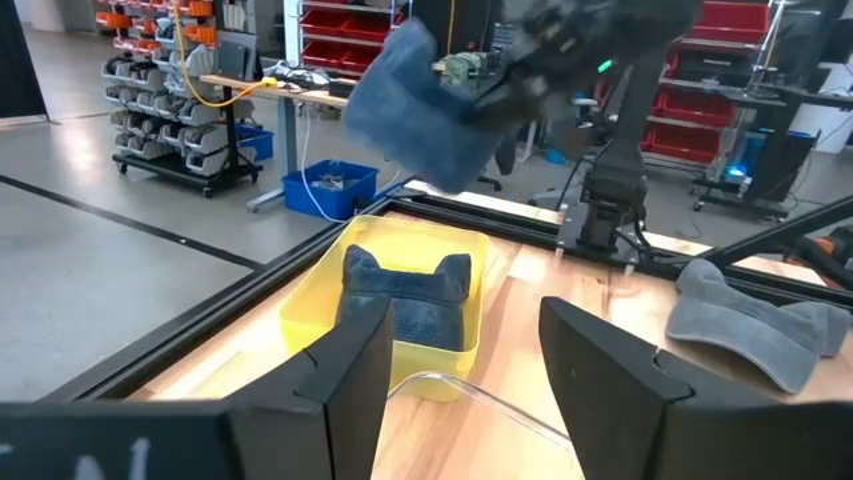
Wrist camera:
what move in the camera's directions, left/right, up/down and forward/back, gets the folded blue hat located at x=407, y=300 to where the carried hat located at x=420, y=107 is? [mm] Right by 9 mm; up by 173 mm; forward by 73 mm
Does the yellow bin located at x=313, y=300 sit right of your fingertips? No
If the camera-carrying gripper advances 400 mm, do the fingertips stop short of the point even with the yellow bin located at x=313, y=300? No
